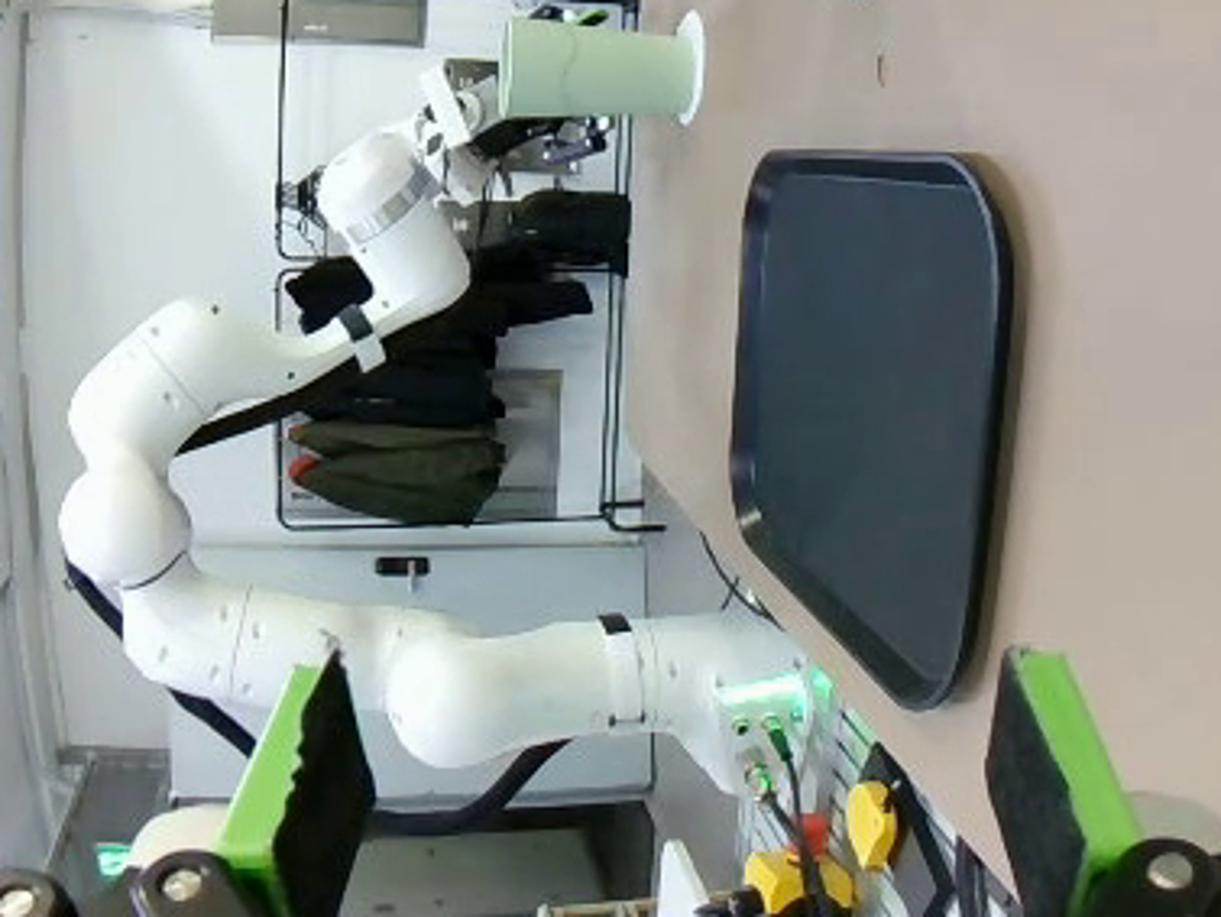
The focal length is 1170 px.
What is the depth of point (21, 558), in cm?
399.6
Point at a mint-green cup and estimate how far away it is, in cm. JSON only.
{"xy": [558, 69], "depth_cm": 90.9}
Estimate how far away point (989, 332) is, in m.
0.497
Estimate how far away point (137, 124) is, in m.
3.961
